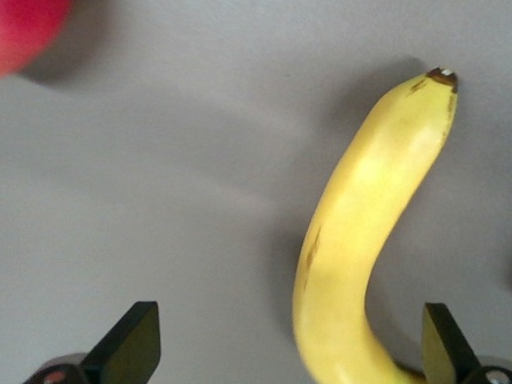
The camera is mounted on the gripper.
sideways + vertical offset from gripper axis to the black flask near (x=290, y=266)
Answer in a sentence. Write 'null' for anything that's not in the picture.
null
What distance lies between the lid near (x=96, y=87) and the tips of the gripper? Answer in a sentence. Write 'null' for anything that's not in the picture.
null
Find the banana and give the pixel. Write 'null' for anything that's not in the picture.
(x=363, y=246)
